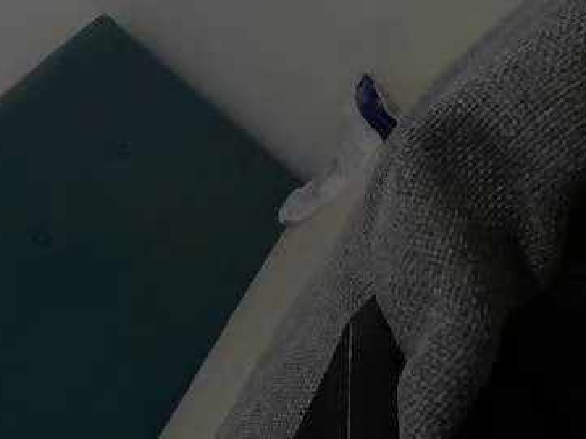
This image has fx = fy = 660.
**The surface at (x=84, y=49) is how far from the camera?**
The depth is 103.0 centimetres.

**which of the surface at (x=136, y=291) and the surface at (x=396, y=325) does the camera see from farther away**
I think the surface at (x=136, y=291).

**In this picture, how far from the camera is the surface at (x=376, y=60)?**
Its depth is about 100.1 centimetres.

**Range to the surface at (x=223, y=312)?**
Roughly 102.1 centimetres.

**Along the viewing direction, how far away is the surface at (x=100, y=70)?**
About 103.7 centimetres.

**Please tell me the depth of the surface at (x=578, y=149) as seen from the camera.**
Its depth is about 7.0 centimetres.

